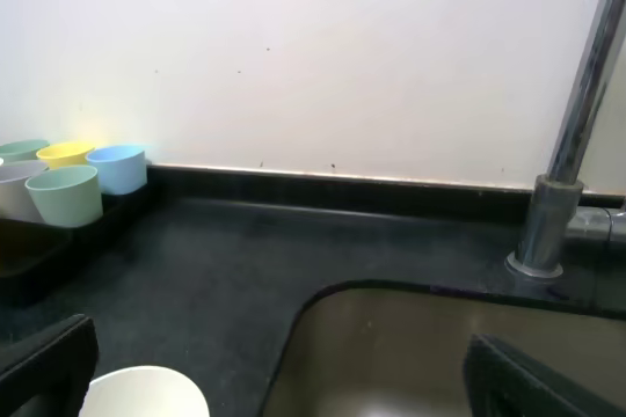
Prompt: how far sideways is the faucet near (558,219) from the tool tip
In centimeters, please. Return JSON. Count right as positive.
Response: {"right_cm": 25.2}

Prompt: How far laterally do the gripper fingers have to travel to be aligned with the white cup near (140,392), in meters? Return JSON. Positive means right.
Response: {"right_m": -0.094}

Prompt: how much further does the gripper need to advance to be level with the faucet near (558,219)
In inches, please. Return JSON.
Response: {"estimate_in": 9.8}

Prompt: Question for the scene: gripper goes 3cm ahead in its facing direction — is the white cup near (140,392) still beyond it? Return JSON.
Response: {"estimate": true}

